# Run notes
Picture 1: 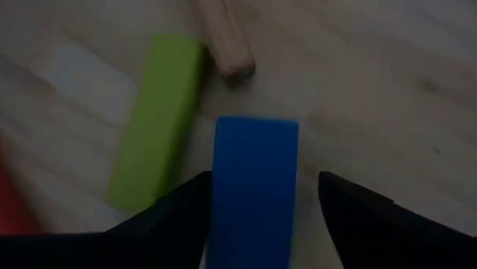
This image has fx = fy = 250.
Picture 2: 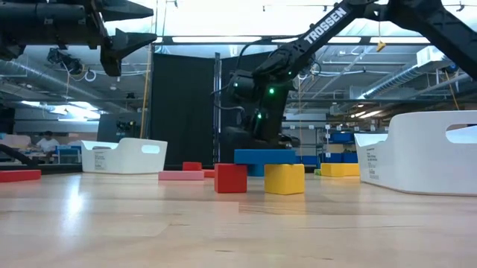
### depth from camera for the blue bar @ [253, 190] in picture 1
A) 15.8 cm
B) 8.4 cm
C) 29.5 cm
B

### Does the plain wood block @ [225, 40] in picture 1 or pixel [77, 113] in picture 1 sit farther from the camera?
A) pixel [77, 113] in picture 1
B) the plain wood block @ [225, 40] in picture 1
A

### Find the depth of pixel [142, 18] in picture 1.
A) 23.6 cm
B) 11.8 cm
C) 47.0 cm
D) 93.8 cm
B

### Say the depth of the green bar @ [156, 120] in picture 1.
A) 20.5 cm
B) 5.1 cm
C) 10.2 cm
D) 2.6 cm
C

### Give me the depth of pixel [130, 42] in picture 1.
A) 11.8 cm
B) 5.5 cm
A

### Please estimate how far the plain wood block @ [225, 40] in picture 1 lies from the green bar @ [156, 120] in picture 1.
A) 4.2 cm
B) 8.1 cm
A

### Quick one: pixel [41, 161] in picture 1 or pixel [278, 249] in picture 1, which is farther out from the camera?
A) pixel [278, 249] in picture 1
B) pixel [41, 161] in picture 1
B

